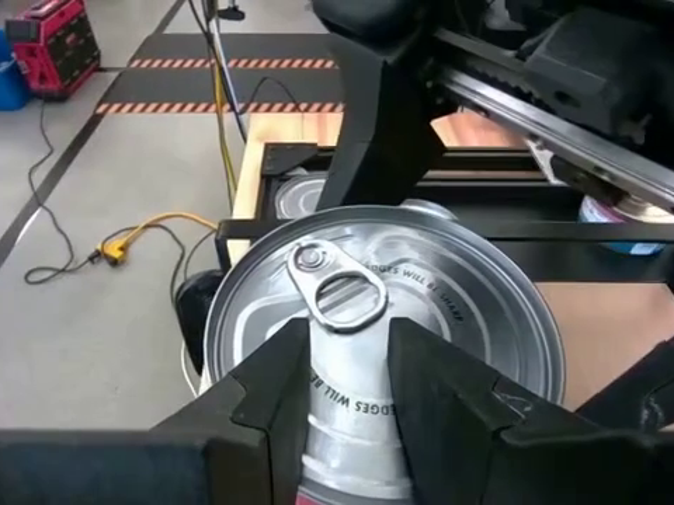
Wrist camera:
camera-to-point at (361, 185) distance: 6 inches
closer one (the point at (426, 277), the point at (209, 153)): The point at (426, 277)
the point at (252, 376) distance to camera: 3 inches
the point at (302, 354) range from camera: 3 inches
the point at (587, 32) observed depth: 4 inches
the point at (473, 97) depth value: 6 inches
the point at (361, 185) → the point at (587, 32) length: 3 inches
